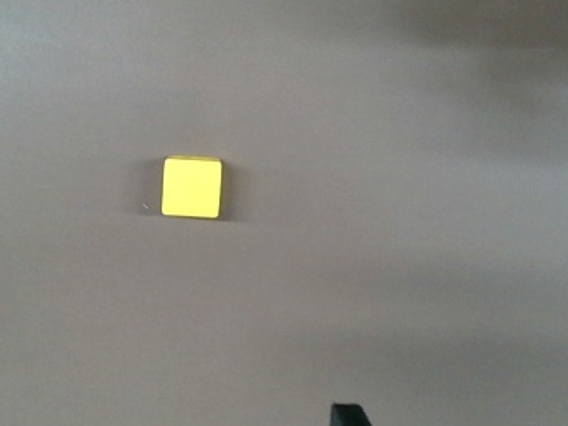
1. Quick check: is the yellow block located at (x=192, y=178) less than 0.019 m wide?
No.
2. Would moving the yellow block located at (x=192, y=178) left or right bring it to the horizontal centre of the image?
right
